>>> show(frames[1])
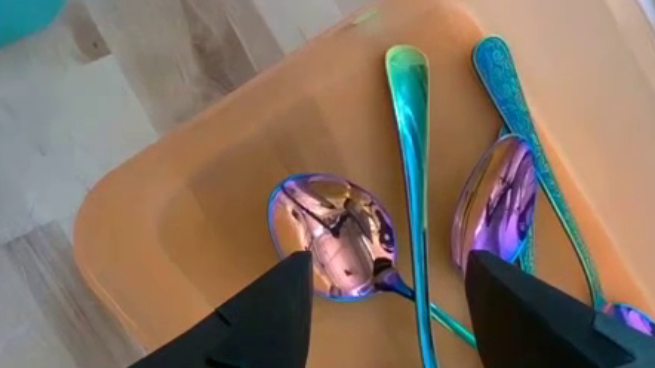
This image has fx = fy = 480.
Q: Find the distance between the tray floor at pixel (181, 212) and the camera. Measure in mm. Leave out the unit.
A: 185
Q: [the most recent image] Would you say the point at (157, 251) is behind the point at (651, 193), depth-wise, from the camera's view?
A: No
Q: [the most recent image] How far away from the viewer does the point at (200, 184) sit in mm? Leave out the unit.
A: 187
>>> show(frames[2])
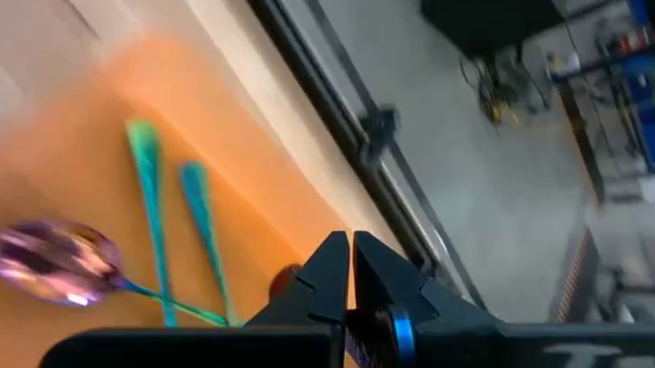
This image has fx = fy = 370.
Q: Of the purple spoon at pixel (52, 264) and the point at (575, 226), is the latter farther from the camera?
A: Yes
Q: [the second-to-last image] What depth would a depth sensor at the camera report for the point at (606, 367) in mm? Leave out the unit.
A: 58
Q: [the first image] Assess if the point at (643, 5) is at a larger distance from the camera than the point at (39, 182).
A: Yes
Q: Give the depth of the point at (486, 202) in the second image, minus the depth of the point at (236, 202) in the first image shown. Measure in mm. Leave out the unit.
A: 2326
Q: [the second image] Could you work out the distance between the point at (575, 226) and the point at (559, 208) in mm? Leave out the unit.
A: 420
